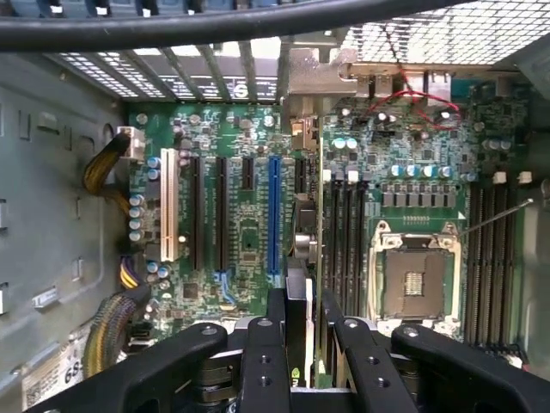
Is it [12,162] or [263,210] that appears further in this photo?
[263,210]

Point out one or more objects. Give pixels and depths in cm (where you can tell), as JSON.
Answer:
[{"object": "CPU socket", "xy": [414, 280], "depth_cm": 27.6}, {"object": "gpu", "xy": [320, 215]}]

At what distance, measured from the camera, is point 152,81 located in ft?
0.715

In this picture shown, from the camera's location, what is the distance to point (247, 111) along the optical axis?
26.9 cm

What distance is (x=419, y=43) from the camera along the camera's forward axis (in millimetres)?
198

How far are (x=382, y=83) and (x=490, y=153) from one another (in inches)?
4.28

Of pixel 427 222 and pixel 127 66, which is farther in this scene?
pixel 427 222

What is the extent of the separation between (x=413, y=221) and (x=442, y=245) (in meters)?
0.030

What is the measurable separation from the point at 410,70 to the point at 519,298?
0.208m

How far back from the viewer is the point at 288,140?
27.0 cm

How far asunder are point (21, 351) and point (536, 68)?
1.095ft

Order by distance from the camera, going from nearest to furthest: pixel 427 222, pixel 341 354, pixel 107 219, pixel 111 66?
pixel 341 354 < pixel 111 66 < pixel 107 219 < pixel 427 222

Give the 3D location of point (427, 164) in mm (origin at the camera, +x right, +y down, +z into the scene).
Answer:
(124, -37, 273)

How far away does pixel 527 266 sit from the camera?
0.901 feet

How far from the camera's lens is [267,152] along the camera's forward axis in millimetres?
270

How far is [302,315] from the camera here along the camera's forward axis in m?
0.132

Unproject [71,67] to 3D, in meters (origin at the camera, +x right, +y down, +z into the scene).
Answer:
(-0.113, -0.080, 0.186)

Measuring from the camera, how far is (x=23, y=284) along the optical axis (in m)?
0.166
